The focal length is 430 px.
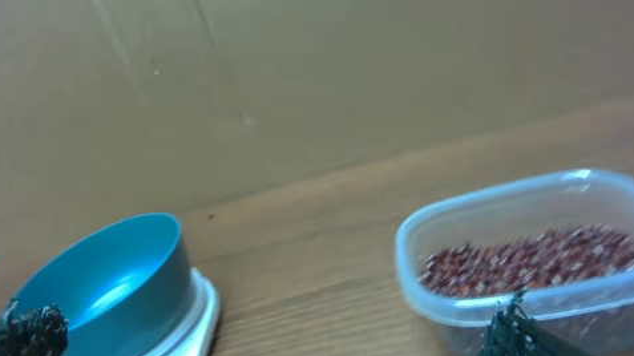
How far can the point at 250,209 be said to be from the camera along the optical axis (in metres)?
0.614

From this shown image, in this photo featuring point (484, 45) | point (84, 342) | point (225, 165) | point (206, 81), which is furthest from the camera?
point (225, 165)

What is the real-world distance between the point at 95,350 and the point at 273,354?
0.139 m

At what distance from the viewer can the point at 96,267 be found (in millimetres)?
431

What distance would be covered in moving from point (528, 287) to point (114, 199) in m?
0.615

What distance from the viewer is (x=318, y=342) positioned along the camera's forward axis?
35.5 cm

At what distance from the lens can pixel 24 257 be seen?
0.737 m

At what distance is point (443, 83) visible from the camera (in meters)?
0.578

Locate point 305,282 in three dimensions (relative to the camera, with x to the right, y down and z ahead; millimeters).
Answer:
(-13, 103, 429)

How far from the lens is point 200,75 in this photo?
1.931 ft

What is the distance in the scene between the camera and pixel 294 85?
1.933 ft

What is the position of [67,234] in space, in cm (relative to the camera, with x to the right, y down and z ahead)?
(-44.0, 10.0, 72.1)

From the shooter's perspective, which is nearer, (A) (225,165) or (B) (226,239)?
(B) (226,239)

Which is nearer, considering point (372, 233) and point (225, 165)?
point (372, 233)

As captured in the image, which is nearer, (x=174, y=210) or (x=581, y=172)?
(x=581, y=172)

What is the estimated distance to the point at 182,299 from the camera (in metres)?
0.366

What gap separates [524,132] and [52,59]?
65.1 centimetres

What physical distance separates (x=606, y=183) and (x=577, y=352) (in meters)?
0.279

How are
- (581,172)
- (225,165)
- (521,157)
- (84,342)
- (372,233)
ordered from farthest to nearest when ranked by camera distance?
(225,165)
(521,157)
(372,233)
(581,172)
(84,342)

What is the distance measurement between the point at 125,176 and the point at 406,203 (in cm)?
43.8

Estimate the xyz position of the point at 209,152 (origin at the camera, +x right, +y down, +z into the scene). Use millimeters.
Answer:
(-163, -39, 639)

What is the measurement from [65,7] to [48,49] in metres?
0.070

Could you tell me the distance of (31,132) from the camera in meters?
0.640
